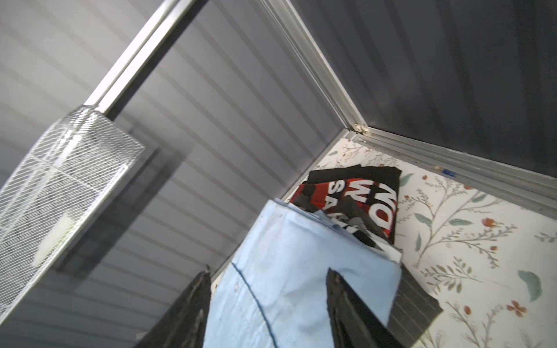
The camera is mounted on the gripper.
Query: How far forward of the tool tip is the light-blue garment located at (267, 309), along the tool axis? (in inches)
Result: 3.0 in.
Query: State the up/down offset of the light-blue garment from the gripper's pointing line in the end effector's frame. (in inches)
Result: Down 6.0 in.
